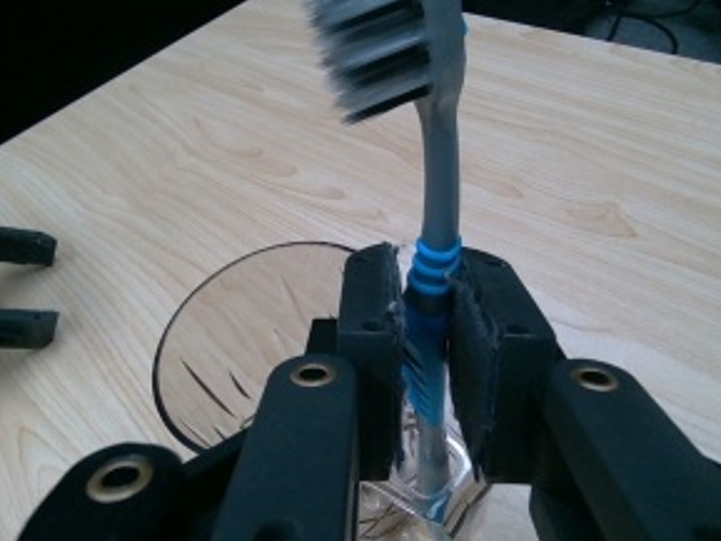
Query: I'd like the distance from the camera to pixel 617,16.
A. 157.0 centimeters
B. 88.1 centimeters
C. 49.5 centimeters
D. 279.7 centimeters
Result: A. 157.0 centimeters
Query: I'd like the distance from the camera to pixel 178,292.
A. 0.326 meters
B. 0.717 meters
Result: A. 0.326 meters
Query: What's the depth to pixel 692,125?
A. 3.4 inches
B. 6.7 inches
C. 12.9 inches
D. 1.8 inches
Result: C. 12.9 inches
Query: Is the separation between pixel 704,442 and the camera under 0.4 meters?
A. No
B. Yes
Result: B. Yes
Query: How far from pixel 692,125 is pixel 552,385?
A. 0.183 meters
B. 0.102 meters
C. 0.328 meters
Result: C. 0.328 meters
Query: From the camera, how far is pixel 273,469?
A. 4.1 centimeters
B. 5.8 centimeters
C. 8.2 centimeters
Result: B. 5.8 centimeters
